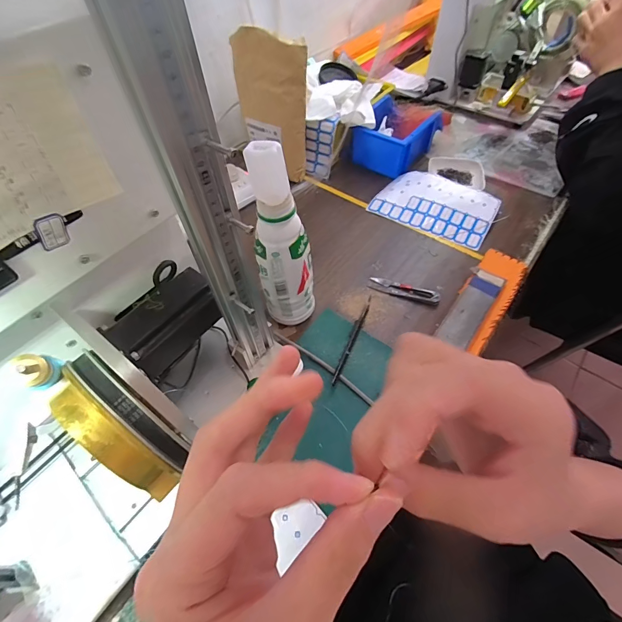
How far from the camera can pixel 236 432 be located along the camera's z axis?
5.91 inches

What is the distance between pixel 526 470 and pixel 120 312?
0.388m

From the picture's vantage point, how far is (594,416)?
1236 mm

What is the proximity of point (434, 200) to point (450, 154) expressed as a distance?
0.198 meters

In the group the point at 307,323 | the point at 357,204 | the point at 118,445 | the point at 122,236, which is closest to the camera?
the point at 118,445

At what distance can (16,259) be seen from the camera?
250 mm

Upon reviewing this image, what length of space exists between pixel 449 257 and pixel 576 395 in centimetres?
103.4

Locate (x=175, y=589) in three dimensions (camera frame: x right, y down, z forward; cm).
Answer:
(-4.7, 9.6, 12.1)

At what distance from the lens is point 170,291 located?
371 millimetres

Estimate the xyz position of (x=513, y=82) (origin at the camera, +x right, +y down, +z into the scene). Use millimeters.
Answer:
(394, -444, 683)

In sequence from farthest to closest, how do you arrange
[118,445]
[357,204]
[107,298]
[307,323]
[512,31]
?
1. [512,31]
2. [357,204]
3. [307,323]
4. [107,298]
5. [118,445]

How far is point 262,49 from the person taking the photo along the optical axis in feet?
1.752

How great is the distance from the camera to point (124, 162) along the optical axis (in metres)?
0.269

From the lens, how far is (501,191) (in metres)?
0.636

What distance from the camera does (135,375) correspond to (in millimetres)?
229

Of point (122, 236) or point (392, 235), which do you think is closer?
point (122, 236)

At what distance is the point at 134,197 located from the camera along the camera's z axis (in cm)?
29.3

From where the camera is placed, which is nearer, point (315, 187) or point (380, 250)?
point (380, 250)

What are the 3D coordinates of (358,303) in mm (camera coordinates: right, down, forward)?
(69, -11, 515)

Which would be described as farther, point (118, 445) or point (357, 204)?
point (357, 204)

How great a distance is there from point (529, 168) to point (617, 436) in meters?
1.110

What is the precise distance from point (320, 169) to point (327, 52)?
34.7 cm

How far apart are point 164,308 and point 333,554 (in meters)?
0.301
